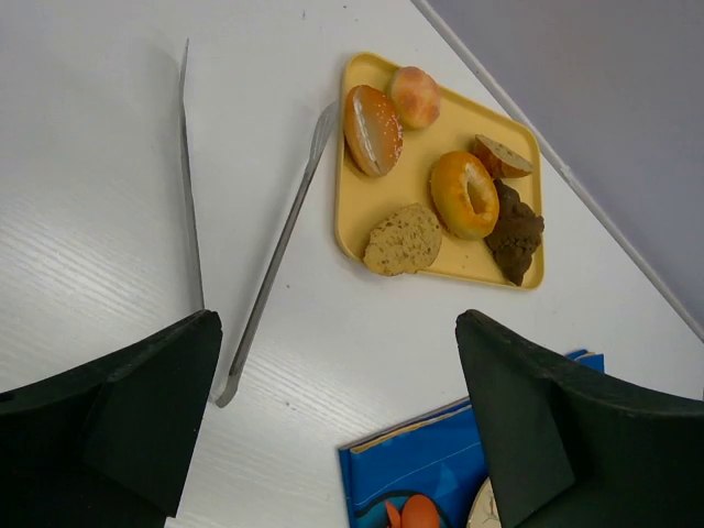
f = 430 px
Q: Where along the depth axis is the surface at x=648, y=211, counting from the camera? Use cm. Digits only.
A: 64.7
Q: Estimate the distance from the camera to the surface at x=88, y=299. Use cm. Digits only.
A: 28.8
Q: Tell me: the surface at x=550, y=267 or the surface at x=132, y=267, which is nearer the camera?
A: surface at x=132, y=267
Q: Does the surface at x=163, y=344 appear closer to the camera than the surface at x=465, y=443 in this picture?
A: yes
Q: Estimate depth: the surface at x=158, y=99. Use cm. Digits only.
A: 33.0
